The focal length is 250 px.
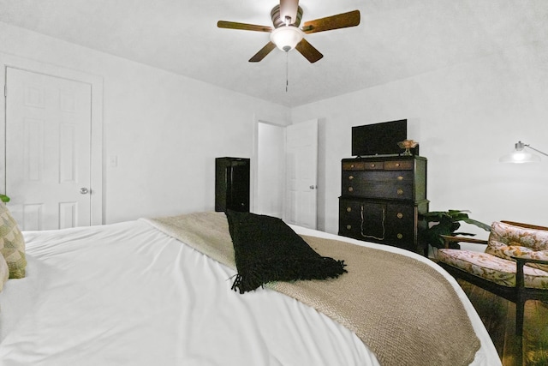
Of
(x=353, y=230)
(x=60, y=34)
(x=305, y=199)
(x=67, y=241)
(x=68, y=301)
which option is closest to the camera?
(x=68, y=301)

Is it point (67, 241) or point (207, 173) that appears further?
point (207, 173)

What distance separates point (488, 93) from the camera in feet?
9.17

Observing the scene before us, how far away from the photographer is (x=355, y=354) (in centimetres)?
61

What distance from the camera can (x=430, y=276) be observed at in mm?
1081

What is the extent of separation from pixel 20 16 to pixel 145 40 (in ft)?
3.23

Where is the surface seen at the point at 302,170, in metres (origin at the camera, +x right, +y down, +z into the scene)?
(0.51, -0.23, 4.43)

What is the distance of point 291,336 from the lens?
2.08 feet

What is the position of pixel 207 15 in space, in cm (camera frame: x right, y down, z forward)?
(-57, -145, 214)

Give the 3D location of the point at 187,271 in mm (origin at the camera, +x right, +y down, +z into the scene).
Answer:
(-356, 361, 1016)

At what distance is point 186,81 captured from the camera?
3.44m

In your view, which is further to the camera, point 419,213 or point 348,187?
point 348,187

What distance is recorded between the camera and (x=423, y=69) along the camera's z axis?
10.2 ft

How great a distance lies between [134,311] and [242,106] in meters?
3.73

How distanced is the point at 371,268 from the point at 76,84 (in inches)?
129

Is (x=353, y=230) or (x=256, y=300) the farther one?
(x=353, y=230)

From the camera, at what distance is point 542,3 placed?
1.93 m

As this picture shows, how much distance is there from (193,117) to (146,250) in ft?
8.58

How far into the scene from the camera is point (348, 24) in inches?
71.1

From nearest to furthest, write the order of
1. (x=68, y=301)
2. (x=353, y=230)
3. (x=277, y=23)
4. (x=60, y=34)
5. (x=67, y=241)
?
(x=68, y=301) → (x=67, y=241) → (x=277, y=23) → (x=60, y=34) → (x=353, y=230)

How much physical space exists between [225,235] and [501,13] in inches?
112

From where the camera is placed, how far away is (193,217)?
2.02 m

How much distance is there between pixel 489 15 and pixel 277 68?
2.06 meters
